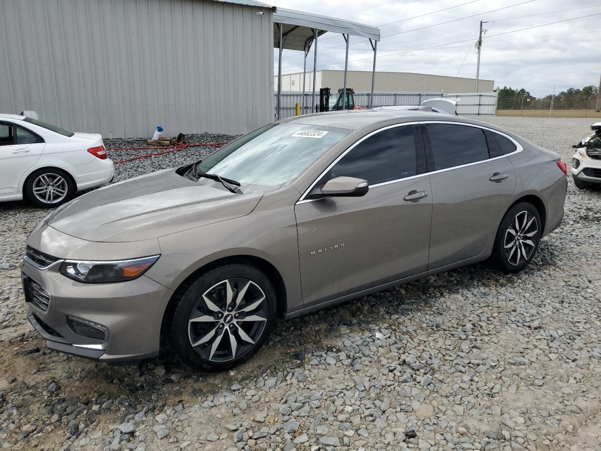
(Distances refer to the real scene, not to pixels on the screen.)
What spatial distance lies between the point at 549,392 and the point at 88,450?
107 inches

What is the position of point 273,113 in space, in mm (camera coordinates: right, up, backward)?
(-940, 3967, -16219)

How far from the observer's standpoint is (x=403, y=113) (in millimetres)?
3992

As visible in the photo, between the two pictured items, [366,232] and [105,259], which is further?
[366,232]

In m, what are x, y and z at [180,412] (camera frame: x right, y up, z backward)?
(-0.70, -1.09, -2.67)

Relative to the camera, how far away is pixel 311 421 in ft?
8.57

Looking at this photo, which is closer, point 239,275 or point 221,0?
point 239,275

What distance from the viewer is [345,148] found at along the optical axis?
3389 millimetres

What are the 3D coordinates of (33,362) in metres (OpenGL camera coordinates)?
(-1.83, -0.94, -3.14)

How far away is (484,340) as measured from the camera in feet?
11.4

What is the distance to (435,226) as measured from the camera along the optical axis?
148 inches

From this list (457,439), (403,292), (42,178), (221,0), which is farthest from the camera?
(221,0)

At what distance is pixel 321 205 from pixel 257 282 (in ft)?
2.28

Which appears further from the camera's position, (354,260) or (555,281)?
(555,281)

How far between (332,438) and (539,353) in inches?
69.3

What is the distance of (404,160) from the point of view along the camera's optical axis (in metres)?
3.68

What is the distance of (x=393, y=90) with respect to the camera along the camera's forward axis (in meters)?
64.9

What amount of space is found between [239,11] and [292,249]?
543 inches

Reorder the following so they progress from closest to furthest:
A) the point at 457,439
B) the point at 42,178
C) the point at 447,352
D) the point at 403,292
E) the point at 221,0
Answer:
the point at 457,439 < the point at 447,352 < the point at 403,292 < the point at 42,178 < the point at 221,0

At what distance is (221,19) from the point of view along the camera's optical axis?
1455 centimetres

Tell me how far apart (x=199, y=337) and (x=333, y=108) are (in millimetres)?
22186

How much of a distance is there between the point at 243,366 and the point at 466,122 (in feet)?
9.57

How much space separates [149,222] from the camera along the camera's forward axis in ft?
9.12
